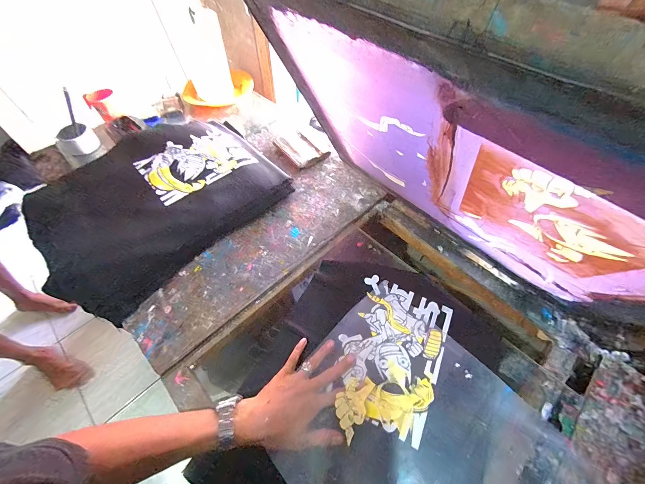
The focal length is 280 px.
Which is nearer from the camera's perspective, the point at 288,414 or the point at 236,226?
the point at 288,414

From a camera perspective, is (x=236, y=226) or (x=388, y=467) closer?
(x=388, y=467)

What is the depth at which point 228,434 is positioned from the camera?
0.363m

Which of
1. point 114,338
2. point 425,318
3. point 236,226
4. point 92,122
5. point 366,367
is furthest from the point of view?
point 114,338

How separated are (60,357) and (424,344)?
118.6cm

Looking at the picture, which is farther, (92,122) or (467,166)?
(92,122)

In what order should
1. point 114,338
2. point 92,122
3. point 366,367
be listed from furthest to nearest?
point 114,338 → point 92,122 → point 366,367

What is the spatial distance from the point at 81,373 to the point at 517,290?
1349 millimetres

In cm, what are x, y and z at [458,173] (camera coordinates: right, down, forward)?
(15.7, -7.9, 32.0)

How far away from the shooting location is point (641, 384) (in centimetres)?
45.1

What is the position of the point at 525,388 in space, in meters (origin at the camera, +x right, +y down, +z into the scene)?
(0.339, 0.245, 0.464)

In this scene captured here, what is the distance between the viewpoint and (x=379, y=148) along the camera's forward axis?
0.434 meters

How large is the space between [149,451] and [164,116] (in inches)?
33.55

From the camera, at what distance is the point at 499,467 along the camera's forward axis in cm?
39.8

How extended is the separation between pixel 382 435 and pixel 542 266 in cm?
33.7

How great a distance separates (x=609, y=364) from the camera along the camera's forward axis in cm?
47.5

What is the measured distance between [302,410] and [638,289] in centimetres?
41.4

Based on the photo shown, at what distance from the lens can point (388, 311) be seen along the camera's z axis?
528 millimetres

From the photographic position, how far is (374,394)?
44.7 centimetres

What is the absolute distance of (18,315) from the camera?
3.672ft

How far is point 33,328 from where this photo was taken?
107.0cm

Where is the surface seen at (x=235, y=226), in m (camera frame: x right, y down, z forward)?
(-0.197, -0.036, 0.630)

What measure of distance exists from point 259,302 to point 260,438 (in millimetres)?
223
